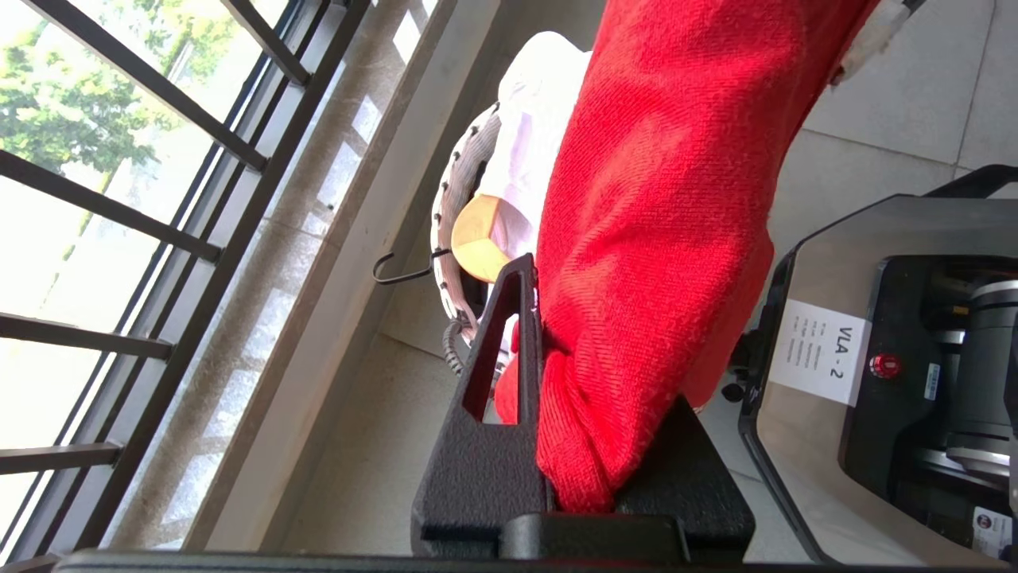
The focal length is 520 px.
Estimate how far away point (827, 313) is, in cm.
63.3
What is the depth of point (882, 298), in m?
0.627
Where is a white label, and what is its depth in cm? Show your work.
Location: (820, 352)
Opposite edges: (809, 393), (830, 309)
Size in the image = sqrt((830 - 809)^2 + (393 - 309)^2) = 87 px
True size: about 10.6 cm
Distance = focal length * true size / size in the image = 520 * 10.6 / 87 = 63.4 cm
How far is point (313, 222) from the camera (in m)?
0.738
